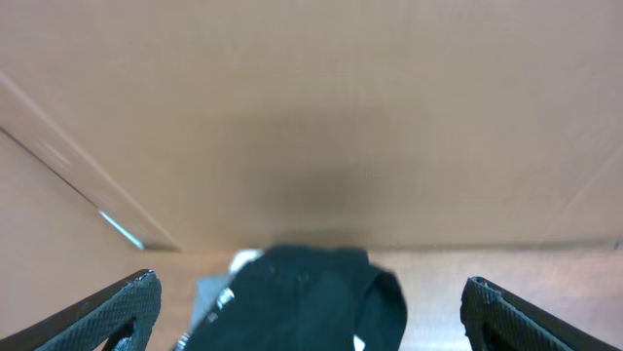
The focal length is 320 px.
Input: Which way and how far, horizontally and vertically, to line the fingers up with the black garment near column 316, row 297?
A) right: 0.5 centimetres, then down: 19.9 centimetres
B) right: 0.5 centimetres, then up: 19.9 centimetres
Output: A) right: 0.5 centimetres, then down: 19.9 centimetres
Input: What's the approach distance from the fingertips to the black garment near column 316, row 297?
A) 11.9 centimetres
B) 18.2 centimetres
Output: B) 18.2 centimetres
